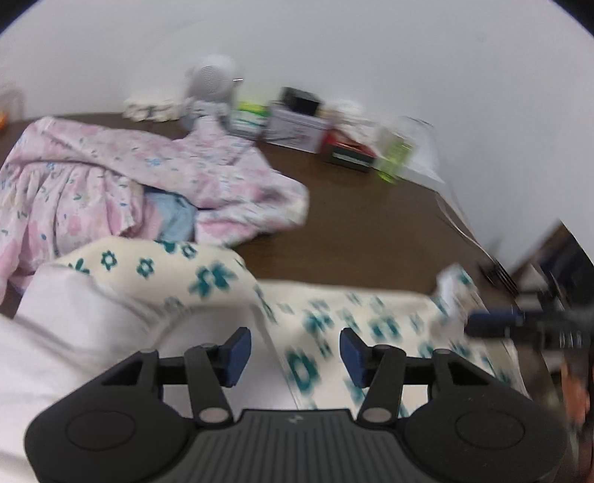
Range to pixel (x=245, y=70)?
Maybe 42.3 cm.
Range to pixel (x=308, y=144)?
Maybe 47.9 cm.
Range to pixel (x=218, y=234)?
Maybe 24.0 cm.
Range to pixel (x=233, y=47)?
Maybe 38.7 cm.
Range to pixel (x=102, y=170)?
Maybe 19.9 cm.
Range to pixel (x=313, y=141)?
Maybe 47.7 cm.
